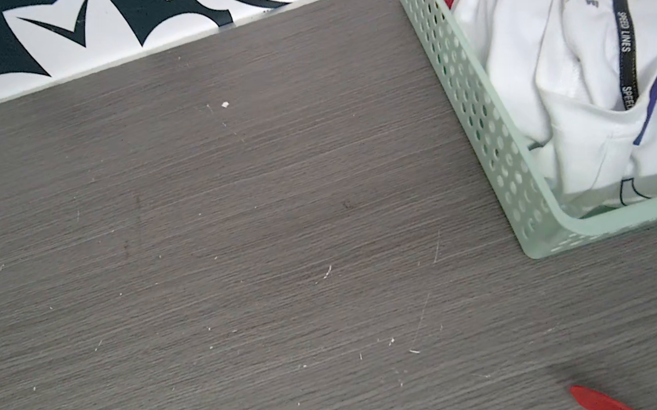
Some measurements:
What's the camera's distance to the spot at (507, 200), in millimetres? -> approximately 306 millimetres
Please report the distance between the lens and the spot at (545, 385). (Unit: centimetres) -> approximately 26.5 centimetres
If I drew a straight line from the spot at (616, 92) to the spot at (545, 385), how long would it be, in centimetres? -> approximately 18.9 centimetres
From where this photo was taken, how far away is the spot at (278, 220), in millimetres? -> approximately 350 millimetres
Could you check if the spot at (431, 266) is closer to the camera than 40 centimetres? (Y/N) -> Y
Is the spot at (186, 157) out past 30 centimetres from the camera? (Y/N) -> Y
